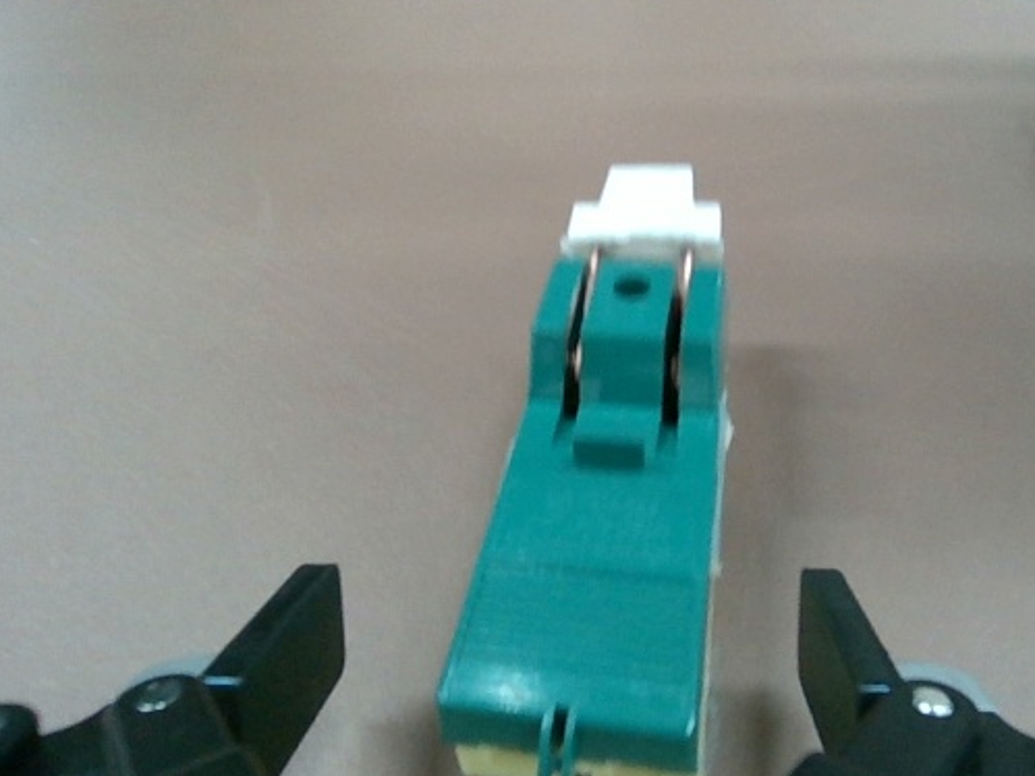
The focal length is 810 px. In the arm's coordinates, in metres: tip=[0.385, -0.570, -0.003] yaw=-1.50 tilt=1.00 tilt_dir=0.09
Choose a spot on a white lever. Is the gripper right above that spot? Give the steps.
White lever: at (644, 212)
Going straight down, the gripper lands at: (569, 615)
Error right in the image: about 0.019 m
Error up in the image: about 0.085 m
Image right, in the arm's axes = (cos(yaw), sin(yaw)) = (cos(-1.50), sin(-1.50)) = (0.071, -0.997)
Image up, in the arm's axes = (-sin(yaw), cos(yaw)) = (0.997, 0.071)
Move = error right * image right + error up * image up = 0.019 * (0.071, -0.997) + 0.085 * (0.997, 0.071) = (0.086, -0.013) m
Target = tip + move = (0.385, -0.570) + (0.086, -0.013) = (0.471, -0.583) m
Distance to move = sqrt(0.086^2 + (-0.013)^2) = 0.087 m
Lined up (within 0.02 m)? 0.087 >= 0.02, so no
